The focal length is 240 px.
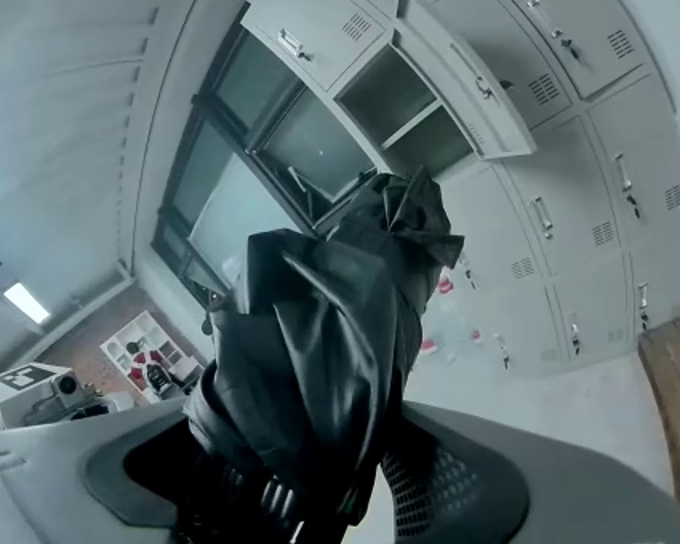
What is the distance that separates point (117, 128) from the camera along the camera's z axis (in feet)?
4.882

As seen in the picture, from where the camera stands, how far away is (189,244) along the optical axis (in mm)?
2919

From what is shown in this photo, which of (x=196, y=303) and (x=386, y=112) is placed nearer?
(x=386, y=112)

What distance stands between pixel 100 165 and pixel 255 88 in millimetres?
1769

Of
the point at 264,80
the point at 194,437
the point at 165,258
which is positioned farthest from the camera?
the point at 165,258

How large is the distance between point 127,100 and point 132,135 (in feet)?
1.293

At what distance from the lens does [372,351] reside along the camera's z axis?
86 millimetres

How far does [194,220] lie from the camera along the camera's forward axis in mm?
2674

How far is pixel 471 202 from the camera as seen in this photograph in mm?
711

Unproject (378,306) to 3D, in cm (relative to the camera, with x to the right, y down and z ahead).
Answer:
(1.5, 1.3, 9.5)

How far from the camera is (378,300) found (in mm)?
96

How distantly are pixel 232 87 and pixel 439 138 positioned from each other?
1729 mm

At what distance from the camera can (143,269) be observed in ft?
11.223

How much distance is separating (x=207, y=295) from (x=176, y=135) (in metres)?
2.430

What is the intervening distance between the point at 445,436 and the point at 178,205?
11.444 feet

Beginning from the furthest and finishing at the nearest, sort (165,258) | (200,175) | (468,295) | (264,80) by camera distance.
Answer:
(165,258)
(200,175)
(264,80)
(468,295)

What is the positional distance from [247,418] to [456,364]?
56.82 inches

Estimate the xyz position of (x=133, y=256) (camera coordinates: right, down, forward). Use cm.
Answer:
(-362.1, -32.8, 335.6)

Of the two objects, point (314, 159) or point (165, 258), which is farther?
point (165, 258)

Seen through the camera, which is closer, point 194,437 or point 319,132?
point 194,437

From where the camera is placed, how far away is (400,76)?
0.860 meters

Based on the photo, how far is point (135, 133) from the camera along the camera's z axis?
163.0cm

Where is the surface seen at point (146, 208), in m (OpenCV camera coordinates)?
(-2.544, -0.899, 2.570)
